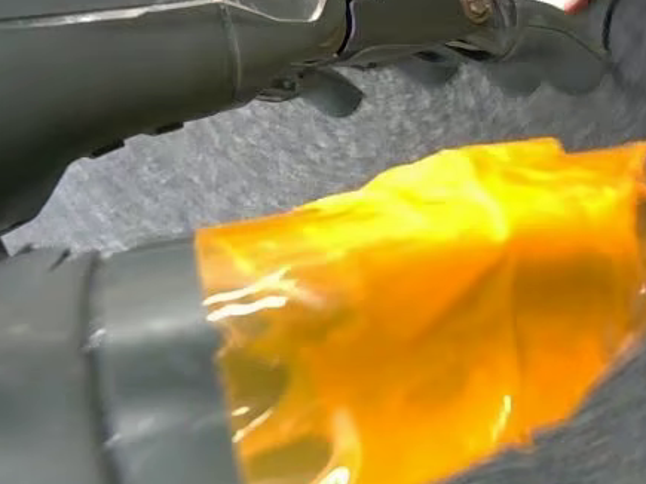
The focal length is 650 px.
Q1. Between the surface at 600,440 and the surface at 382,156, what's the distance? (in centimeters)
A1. Between the surface at 600,440 and the surface at 382,156, the distance is 41.9cm.

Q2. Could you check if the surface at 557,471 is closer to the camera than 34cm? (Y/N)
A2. N

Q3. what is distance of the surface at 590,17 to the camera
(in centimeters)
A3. The z-distance from the camera to the surface at 590,17 is 71.7cm.

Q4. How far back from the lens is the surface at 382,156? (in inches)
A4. The surface at 382,156 lies at roughly 31.9in from the camera.

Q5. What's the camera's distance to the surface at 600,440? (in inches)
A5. Seen from the camera, the surface at 600,440 lies at a depth of 24.0in.

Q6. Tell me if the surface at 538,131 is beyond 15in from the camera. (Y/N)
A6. Y

